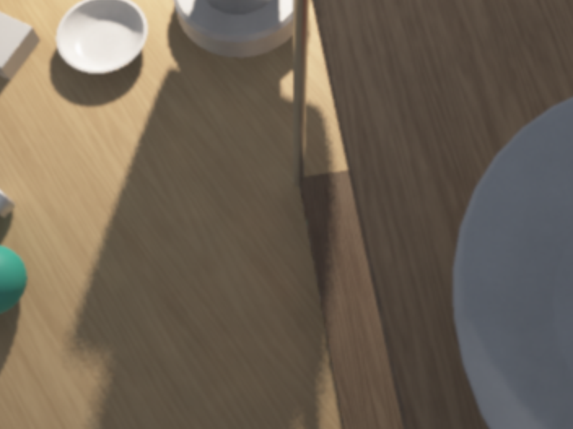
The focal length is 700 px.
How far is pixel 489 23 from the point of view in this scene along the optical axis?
11.90 inches

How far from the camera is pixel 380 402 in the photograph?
0.548 metres

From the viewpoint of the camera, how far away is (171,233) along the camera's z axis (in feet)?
1.983

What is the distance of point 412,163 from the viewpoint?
282 millimetres

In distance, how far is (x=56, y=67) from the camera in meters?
0.659

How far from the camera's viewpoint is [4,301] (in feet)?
1.798

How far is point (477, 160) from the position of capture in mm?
282
